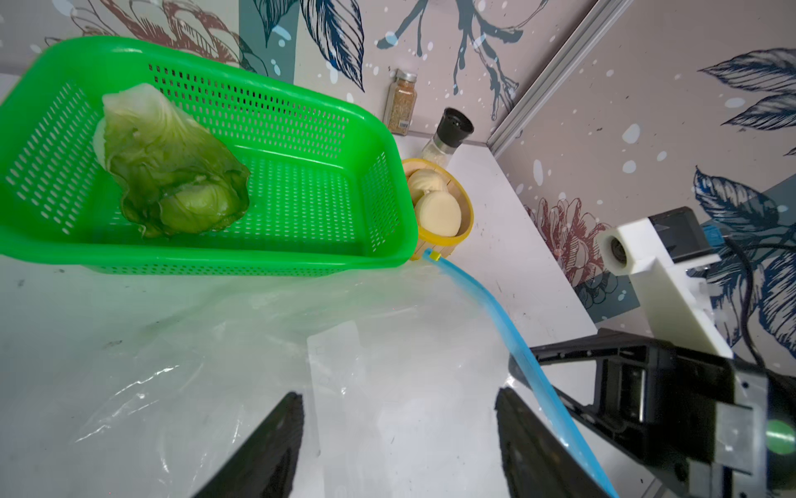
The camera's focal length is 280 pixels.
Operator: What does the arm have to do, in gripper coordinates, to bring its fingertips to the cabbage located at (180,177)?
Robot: Left: 20.3cm, up: 2.1cm, forward: 19.9cm.
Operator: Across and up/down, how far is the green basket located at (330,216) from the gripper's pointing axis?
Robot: Left: 10.1cm, down: 7.1cm.
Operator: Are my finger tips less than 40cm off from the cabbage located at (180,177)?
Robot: Yes.
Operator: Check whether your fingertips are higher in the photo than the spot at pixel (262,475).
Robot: Yes.
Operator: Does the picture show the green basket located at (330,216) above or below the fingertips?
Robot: Above.
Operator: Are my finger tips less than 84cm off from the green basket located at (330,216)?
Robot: Yes.
